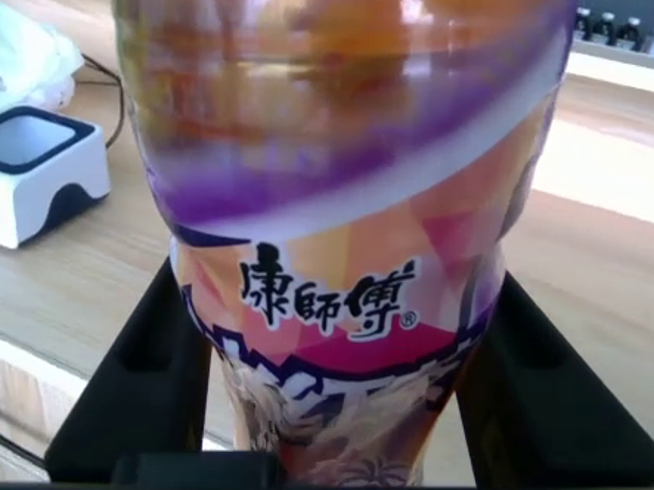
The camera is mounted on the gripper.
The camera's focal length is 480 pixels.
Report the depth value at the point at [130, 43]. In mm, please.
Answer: 61
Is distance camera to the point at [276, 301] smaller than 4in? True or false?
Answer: true
